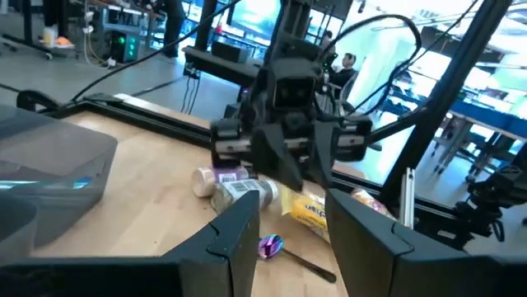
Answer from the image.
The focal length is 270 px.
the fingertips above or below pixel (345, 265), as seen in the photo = Above.
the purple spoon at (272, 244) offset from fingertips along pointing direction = 8 inches.
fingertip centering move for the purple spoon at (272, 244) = 0 inches left, then 7 inches down.
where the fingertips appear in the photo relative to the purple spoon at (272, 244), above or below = Above.
